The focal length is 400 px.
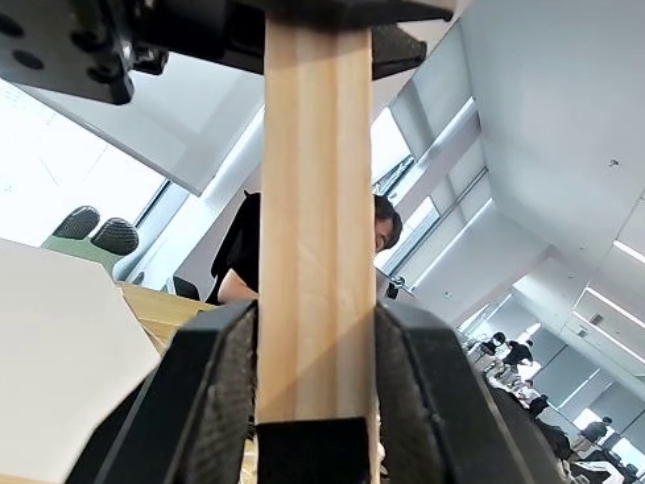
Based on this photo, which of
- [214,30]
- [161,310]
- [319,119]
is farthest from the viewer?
[161,310]

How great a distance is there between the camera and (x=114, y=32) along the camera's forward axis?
0.11m

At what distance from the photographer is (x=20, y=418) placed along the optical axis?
1.129 ft

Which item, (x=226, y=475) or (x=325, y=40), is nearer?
(x=226, y=475)

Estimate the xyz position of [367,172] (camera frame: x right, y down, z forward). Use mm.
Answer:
(12, -18, 108)

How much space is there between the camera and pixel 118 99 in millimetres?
132

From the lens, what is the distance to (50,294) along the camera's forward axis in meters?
0.53

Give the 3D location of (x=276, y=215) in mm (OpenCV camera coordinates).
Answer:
(-12, -7, 103)

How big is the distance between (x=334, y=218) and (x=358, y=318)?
2.6 cm

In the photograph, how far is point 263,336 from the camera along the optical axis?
94 millimetres

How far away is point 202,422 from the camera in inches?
2.26

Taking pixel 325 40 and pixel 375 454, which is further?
pixel 325 40

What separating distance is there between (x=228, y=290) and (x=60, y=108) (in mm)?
956

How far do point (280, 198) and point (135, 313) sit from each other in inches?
24.92

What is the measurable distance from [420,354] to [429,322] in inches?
0.51

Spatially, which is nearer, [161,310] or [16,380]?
[16,380]

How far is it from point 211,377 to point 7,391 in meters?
0.42

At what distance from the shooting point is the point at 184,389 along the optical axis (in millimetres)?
61

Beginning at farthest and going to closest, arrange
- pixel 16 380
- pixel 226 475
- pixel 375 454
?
pixel 16 380
pixel 375 454
pixel 226 475

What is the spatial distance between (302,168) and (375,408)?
0.206ft

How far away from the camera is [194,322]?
0.08 m

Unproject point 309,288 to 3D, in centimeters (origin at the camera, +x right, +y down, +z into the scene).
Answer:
(-0.3, 1.1, 9.8)

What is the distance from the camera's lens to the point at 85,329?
51.7 centimetres
